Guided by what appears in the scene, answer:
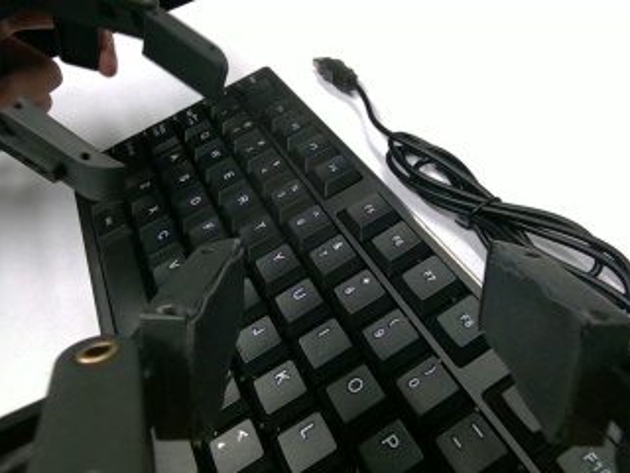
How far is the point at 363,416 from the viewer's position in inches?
4.82

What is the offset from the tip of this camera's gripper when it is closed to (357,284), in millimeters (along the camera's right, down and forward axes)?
(4, 8, 35)

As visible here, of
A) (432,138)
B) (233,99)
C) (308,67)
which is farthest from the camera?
(308,67)

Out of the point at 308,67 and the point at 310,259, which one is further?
the point at 308,67

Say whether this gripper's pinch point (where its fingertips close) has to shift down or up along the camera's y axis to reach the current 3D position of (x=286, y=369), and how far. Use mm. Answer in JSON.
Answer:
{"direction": "down", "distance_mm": 34}

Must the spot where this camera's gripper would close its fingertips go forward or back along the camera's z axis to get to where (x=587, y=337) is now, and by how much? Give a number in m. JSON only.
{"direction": "back", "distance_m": 0.049}

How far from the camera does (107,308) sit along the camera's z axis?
17.4 cm

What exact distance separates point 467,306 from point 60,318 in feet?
0.572

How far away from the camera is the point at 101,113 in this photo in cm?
29.5

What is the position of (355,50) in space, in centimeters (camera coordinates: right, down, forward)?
(2.6, -12.0, 27.5)

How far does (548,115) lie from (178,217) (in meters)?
0.182

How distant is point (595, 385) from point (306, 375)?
0.090 m

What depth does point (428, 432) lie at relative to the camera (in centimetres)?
11.8

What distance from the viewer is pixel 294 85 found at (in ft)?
0.873

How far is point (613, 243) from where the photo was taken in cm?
15.8

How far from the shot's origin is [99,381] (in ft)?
0.193

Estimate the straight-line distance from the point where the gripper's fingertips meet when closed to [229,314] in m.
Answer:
0.039

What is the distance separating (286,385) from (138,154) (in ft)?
0.503

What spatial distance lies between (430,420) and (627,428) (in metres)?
0.063

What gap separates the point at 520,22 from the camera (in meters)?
0.254

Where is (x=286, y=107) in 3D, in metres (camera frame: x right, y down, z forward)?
(-0.015, -0.066, 0.219)

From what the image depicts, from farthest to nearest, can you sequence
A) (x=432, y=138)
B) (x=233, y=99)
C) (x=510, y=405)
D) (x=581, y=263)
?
(x=233, y=99), (x=432, y=138), (x=581, y=263), (x=510, y=405)

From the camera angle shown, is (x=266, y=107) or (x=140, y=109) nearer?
(x=266, y=107)

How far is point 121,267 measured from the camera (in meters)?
0.182

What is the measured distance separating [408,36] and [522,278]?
9.26 inches

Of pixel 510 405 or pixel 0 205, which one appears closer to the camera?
pixel 510 405

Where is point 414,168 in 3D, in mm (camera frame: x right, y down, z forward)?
(44, -30, 187)
